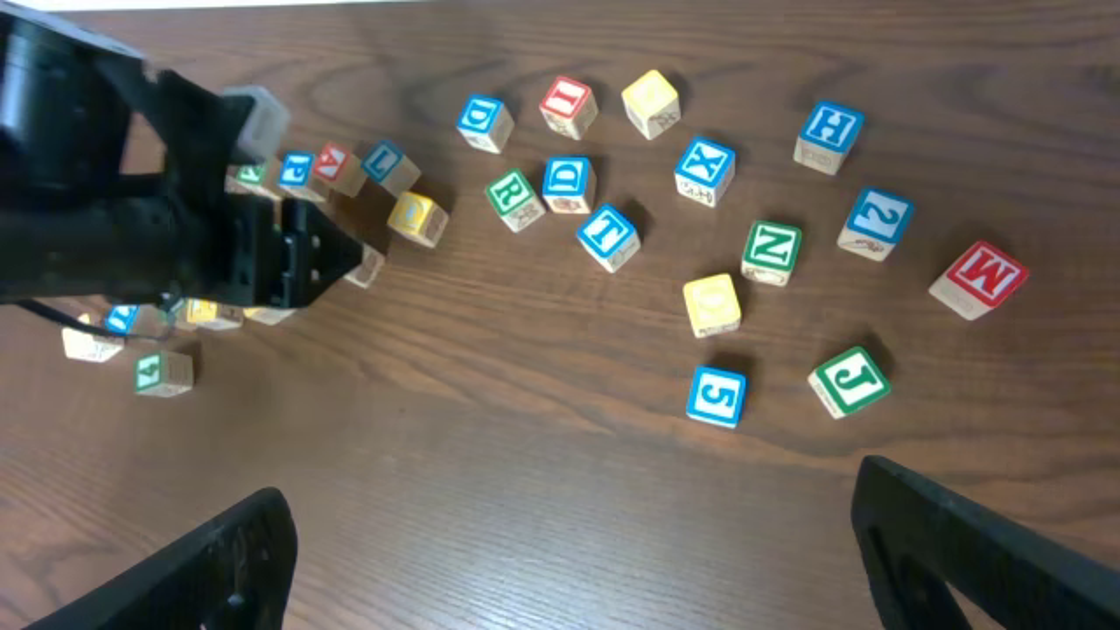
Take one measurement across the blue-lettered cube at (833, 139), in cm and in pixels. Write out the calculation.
True size ≈ 3.1 cm
Opposite edges: (806, 126), (850, 148)
Apparent size = √((850 − 806)² + (148 − 126)²) = 49 px
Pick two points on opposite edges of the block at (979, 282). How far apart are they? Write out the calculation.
True size ≈ 3.2 cm
Opposite edges: (957, 260), (1000, 303)
Apparent size = √((1000 − 957)² + (303 − 260)²) = 61 px
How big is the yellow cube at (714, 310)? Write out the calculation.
True size ≈ 3.5 cm
Opposite edges: (706, 279), (720, 333)
Apparent size = √((720 − 706)² + (333 − 279)²) = 56 px
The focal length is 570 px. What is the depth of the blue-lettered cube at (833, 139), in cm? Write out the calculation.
Depth = focal length × true size / apparent size = 570 × 3.1 / 49 = 36.1 cm
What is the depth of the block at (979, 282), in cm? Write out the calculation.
Depth = focal length × true size / apparent size = 570 × 3.2 / 61 = 29.9 cm
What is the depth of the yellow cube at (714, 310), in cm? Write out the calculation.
Depth = focal length × true size / apparent size = 570 × 3.5 / 56 = 35.6 cm
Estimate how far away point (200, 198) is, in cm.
31.1
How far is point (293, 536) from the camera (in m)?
0.096
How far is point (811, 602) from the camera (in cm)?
32.5
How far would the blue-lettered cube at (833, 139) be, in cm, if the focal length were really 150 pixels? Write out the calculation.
Depth = focal length × true size / apparent size = 150 × 3.1 / 49 = 9.5 cm
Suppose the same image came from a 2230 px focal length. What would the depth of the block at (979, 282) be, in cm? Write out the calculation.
Depth = focal length × true size / apparent size = 2230 × 3.2 / 61 = 117.0 cm
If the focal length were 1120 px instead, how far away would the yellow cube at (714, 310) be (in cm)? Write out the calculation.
Depth = focal length × true size / apparent size = 1120 × 3.5 / 56 = 70.0 cm
